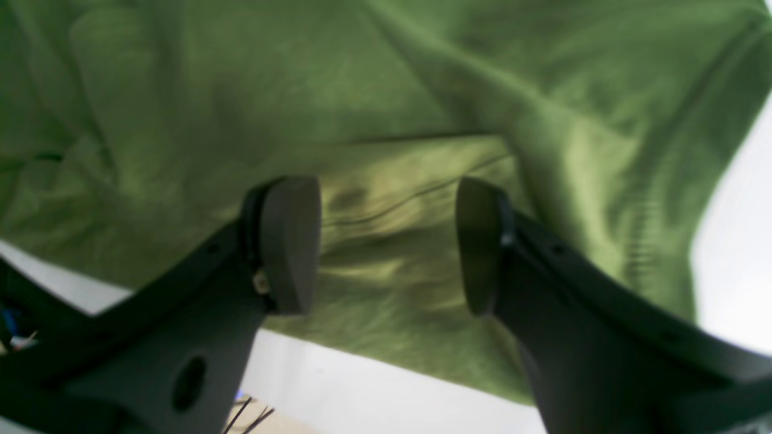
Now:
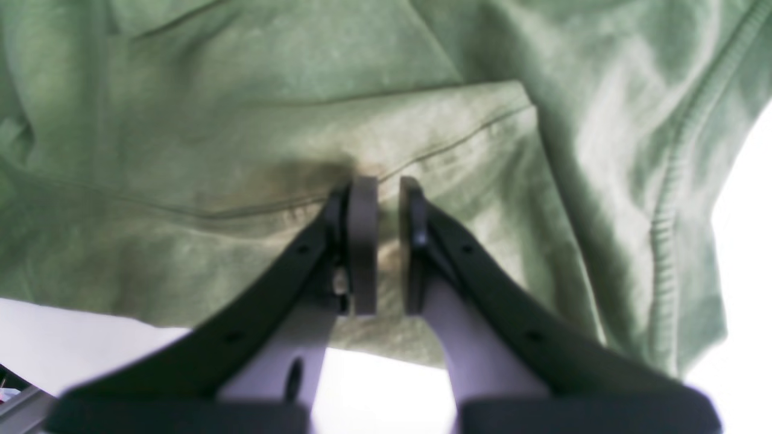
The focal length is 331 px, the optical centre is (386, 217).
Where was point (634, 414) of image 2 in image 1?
on the gripper
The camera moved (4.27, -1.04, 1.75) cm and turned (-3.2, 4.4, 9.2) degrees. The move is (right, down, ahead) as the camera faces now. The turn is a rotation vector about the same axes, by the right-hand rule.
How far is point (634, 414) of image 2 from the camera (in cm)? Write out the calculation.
Same point in image 1: it moves with the camera, so can't triangulate
Depth by eye ≈ 3.9 cm
